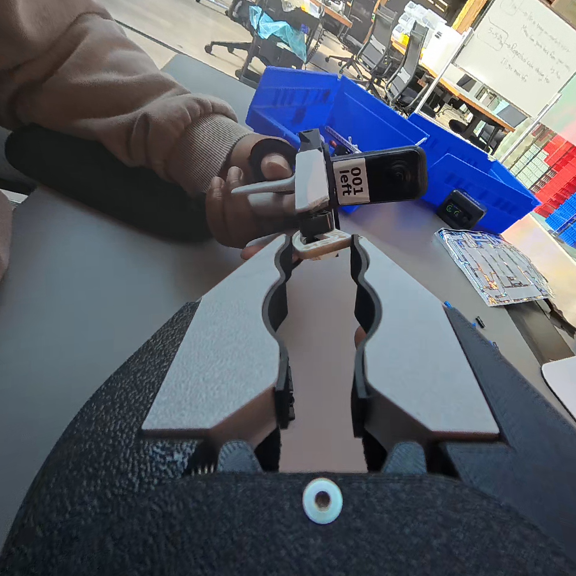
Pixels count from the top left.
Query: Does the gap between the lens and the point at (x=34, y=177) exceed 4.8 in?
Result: Yep
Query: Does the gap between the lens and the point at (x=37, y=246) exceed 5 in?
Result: Yep
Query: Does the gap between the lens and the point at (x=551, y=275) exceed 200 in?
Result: Nope
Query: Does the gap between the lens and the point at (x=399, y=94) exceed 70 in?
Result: Yep
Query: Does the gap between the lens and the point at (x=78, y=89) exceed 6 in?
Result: Yep
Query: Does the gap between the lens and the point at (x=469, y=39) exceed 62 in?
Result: Yep
